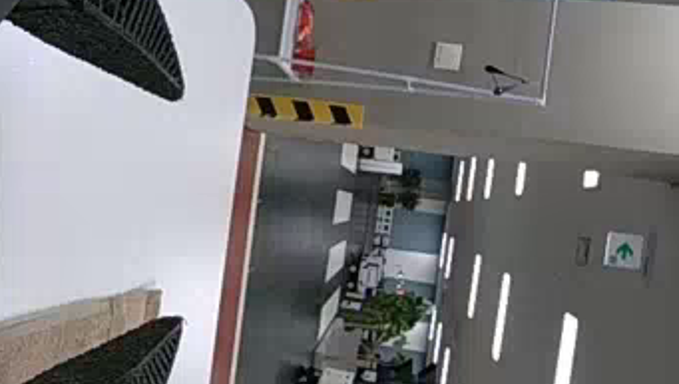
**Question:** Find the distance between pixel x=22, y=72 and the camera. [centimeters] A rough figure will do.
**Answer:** Somewhere near 28 centimeters.

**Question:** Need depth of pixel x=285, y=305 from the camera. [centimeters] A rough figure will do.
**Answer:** Estimated at 445 centimeters.

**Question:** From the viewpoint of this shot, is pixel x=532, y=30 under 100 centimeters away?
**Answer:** No

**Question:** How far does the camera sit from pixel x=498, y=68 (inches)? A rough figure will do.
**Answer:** Estimated at 79 inches.

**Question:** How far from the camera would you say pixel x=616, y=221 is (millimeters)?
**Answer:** About 3273 millimeters from the camera.

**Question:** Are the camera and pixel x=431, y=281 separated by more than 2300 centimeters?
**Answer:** No

